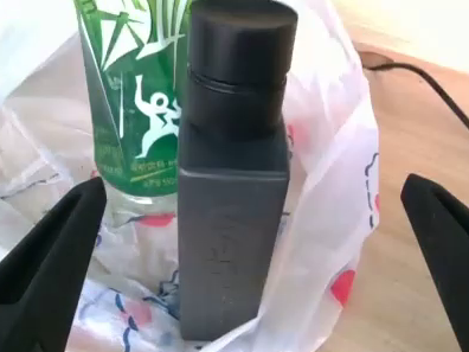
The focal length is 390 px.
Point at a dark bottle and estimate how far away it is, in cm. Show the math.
Pixel: (233, 178)
Edges: (178, 163), (288, 169)
Apparent size = √((288 − 178)² + (169 − 163)²) = 110 px
Actual size ≈ 3.1 cm
Depth = focal length × actual size ÷ apparent size = 390 × 3.1 ÷ 110 = 11.0 cm
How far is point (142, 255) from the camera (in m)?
0.212
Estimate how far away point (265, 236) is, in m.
0.126
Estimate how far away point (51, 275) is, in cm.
8.4
